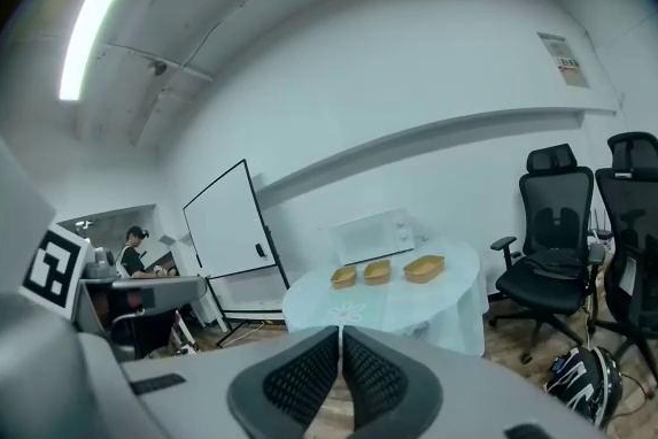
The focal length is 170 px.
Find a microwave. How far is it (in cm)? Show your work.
Position in the image: (372, 237)
Edge pixels: (334, 247), (412, 226)
Size in the image = sqrt((412 - 334)**2 + (247 - 226)**2) = 81 px
True size ~ 46.1 cm
Depth = focal length * true size / size in the image = 170 * 46.1 / 81 = 96.8 cm
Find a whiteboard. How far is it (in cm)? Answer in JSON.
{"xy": [225, 224], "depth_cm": 141.3}
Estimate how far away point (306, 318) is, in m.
0.605
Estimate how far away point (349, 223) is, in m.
0.976
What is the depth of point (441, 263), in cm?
60.4
